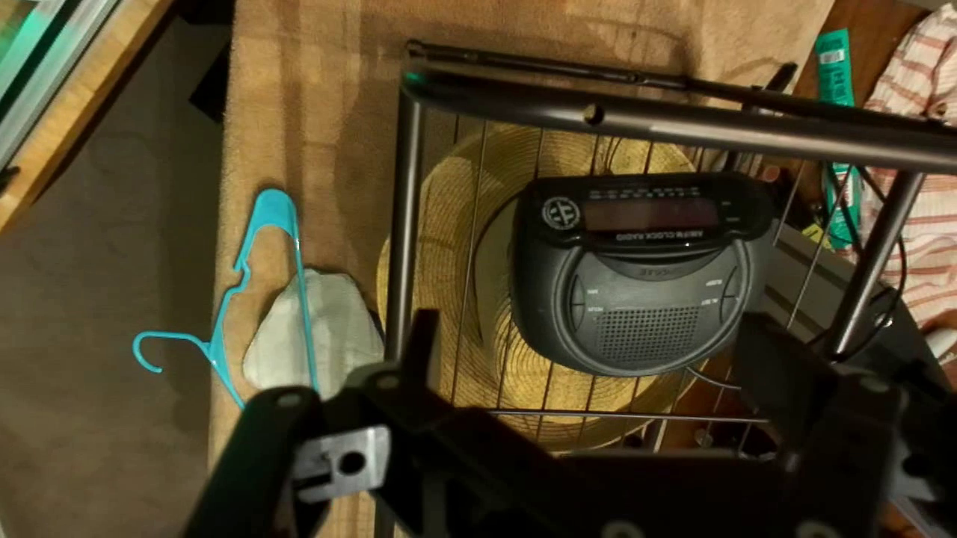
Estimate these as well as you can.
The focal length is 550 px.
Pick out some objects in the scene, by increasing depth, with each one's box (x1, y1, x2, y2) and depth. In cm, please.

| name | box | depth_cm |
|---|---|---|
| black metal wire rack | [386, 42, 957, 456] | 20.1 |
| black clock radio | [510, 172, 775, 377] | 26.9 |
| straw hat | [413, 123, 693, 451] | 47.1 |
| blue plastic hanger | [132, 189, 319, 409] | 58.3 |
| striped cloth | [861, 4, 957, 325] | 62.4 |
| white cloth | [243, 269, 384, 400] | 64.1 |

